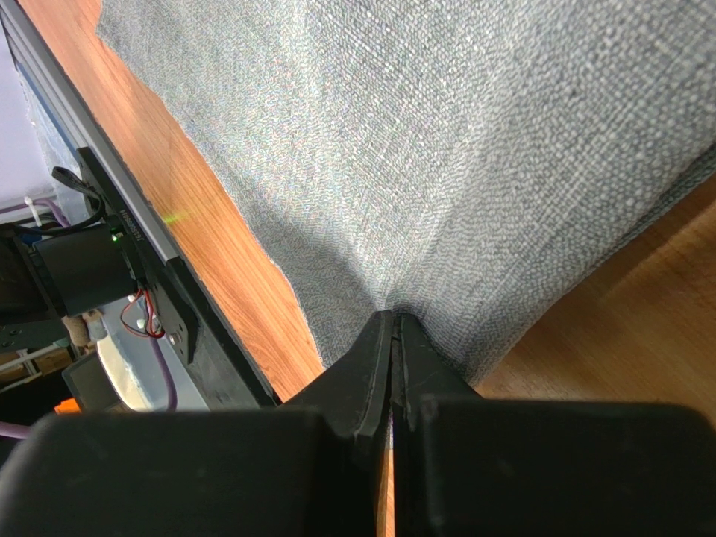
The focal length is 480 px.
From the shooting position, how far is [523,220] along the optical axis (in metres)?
0.100

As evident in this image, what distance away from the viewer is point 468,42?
96mm

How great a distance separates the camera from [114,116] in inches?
13.09

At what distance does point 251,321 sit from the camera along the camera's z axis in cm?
27.4

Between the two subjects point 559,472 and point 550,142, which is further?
point 550,142

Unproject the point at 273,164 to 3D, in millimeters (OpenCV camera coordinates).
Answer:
(-30, -37, 175)

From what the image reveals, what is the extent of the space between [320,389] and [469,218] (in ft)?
0.174

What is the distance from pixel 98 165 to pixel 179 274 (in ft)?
0.435

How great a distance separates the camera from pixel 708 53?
0.065 metres

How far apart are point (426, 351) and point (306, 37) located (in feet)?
0.294

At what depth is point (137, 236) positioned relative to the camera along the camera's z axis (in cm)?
38.3

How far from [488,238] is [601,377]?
4.0cm

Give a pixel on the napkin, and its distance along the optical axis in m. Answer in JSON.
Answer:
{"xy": [481, 145], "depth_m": 0.102}

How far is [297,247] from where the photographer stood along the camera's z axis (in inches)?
7.20

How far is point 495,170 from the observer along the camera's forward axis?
0.332ft

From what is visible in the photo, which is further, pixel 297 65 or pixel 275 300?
pixel 275 300

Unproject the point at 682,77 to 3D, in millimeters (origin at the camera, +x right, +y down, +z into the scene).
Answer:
(49, -29, 68)

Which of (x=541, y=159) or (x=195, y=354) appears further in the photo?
(x=195, y=354)
